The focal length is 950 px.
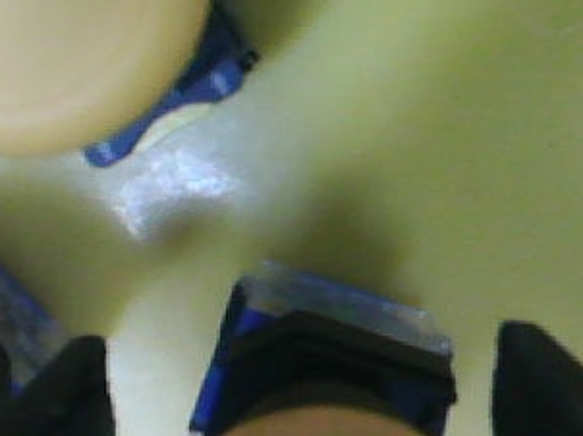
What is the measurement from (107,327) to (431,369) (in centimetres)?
6.5

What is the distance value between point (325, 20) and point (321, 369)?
0.066 metres

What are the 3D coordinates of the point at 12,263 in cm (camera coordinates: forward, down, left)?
(17.2, 0.8, 5.0)

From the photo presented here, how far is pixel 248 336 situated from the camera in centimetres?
13.7

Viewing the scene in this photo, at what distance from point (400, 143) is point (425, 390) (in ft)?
0.171

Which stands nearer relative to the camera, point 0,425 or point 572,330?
point 0,425

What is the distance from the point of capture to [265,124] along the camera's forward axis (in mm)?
169

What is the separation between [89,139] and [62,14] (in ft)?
0.043

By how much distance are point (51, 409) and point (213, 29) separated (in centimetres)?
6.3

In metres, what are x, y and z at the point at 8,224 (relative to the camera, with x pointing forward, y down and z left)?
(0.171, 0.001, 0.051)

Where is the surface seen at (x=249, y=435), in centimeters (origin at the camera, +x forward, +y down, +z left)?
(10.0, 2.2, 0.4)

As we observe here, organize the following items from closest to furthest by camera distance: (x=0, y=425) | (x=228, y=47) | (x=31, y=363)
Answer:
(x=0, y=425)
(x=228, y=47)
(x=31, y=363)

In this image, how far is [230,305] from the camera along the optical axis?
16.3cm

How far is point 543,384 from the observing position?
9.8 cm

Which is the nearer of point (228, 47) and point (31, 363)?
point (228, 47)

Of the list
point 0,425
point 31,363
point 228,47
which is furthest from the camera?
point 31,363

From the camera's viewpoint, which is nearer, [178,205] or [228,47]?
[228,47]

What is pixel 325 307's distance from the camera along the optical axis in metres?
0.156

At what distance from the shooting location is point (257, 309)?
0.145m

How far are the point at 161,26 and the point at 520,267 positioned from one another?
0.318 ft

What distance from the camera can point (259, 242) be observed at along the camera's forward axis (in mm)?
171

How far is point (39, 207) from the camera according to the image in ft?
0.561

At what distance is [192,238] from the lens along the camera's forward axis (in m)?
0.171
